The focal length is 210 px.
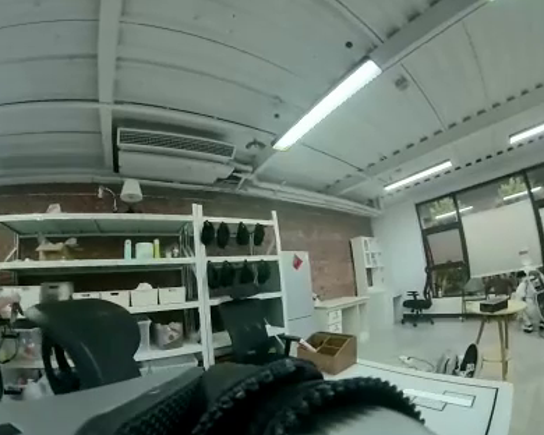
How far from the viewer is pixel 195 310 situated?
221.5 centimetres

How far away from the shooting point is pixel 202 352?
162.0 cm

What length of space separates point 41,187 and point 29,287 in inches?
59.62

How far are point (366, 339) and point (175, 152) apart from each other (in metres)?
4.21

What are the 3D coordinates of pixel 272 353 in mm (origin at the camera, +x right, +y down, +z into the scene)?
(65, 1294, 1800)

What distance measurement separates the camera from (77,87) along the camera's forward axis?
4.116 ft

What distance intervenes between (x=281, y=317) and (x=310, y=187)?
9.436 ft

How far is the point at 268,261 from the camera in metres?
2.47

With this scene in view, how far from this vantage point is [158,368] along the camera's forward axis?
1330 mm

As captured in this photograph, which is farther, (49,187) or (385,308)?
(385,308)

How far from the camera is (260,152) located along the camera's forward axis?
3007 millimetres

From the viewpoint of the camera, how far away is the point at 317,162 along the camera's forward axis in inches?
140.94

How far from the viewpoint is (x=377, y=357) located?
2632mm

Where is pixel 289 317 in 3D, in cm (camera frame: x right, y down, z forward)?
(25.2, 117.8, 240.0)

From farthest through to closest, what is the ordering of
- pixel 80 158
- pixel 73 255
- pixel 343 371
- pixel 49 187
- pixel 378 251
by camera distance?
pixel 378 251 → pixel 80 158 → pixel 49 187 → pixel 73 255 → pixel 343 371

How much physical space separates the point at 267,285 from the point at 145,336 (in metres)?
1.44
